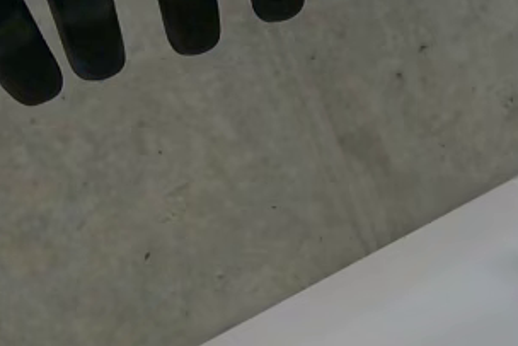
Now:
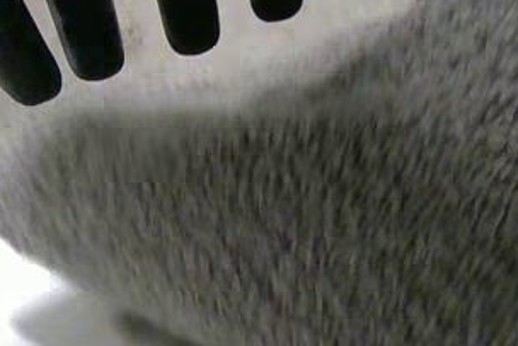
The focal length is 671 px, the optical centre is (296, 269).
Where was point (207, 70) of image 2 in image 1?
out of view
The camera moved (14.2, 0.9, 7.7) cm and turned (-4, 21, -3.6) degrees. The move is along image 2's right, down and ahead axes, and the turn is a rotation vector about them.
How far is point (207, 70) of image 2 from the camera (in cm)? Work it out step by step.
Match in image 1: out of view, so can't triangulate
Depth by eye ~ 73.1 cm
